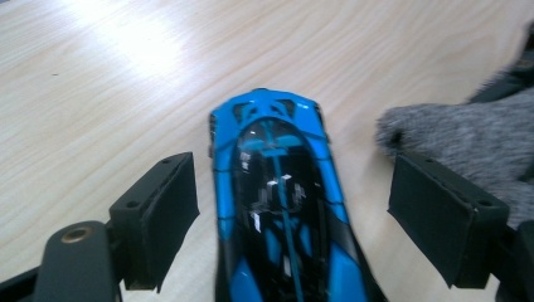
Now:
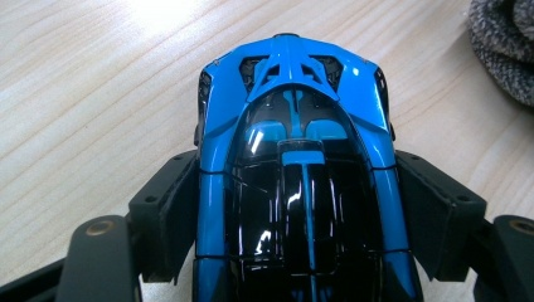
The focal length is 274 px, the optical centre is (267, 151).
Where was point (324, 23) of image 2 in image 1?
[296, 85]
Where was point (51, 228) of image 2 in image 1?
hidden
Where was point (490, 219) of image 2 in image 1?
hidden
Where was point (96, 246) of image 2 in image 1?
on the gripper
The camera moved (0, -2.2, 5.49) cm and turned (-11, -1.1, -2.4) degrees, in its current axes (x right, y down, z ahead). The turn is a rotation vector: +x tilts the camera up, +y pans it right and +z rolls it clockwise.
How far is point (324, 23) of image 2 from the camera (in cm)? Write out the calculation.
In image 1: (296, 85)
Lens distortion: small
Without the rotation = (296, 85) rotated by (11, 1.1, 2.4) degrees = (308, 27)
Parallax in x = 308 - 324 = -16 px
Pixels from centre = 308 - 267 = 41 px
Depth = (focal length * move right - pixels from centre * move ahead) / parallax = (274 * 0 - 41 * 5.49) / (-16) = (0 - 225.09) / (-16) = -225.09 / (-16) = 14.1 cm
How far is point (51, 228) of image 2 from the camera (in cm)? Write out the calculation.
In image 1: hidden, so can't triangulate
Depth by eye ≈ 10.3 cm
